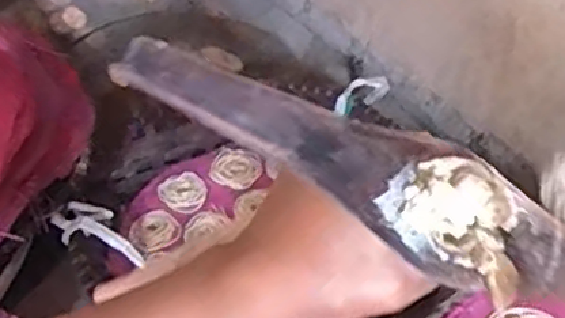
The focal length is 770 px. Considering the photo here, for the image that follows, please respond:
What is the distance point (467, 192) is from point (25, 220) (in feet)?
2.089

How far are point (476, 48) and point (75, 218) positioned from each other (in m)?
0.555

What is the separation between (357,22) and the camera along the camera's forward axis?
3.991 feet

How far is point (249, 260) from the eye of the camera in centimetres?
37.6

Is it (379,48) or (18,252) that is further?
(379,48)

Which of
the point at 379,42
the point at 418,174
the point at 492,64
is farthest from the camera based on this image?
the point at 379,42

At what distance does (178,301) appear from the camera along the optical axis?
14.99 inches

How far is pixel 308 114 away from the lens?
32.7 cm

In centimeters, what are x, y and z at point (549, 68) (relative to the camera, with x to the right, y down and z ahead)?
(30.7, -10.7, 93.8)

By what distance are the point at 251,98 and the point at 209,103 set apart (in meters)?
0.020

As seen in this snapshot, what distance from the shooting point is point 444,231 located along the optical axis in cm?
34.4

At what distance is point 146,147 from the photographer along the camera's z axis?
1.076 metres

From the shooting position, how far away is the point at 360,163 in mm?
334

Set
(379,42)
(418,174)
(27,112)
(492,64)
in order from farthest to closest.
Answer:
(379,42)
(492,64)
(27,112)
(418,174)

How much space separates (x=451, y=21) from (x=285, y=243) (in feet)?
2.453

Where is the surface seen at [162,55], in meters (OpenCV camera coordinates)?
(-0.047, -0.040, 0.294)

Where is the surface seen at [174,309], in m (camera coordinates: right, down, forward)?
(-0.054, 0.074, 0.380)

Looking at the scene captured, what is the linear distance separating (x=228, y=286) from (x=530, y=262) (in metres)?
0.138

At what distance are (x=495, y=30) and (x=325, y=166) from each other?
0.727m

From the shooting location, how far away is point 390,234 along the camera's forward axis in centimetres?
33.2

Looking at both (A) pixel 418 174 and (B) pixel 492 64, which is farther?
(B) pixel 492 64

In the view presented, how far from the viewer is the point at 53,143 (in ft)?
2.930
